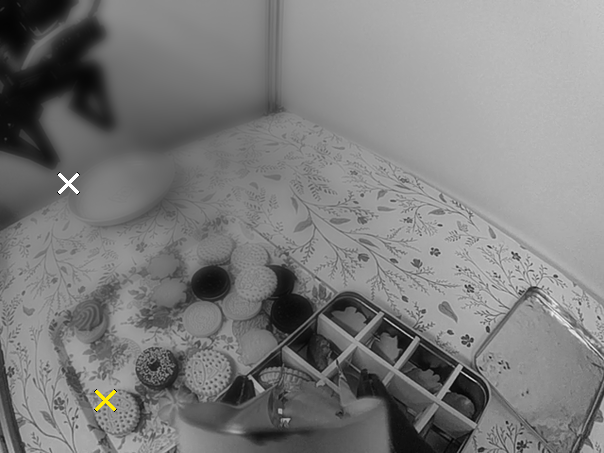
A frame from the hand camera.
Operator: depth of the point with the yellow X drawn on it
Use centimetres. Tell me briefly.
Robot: It's about 23.9 cm away.
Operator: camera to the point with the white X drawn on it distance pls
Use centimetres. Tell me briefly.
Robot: 54.4 cm.
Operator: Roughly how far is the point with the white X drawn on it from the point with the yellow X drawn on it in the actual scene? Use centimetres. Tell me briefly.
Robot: Best guess: 49.6 cm.
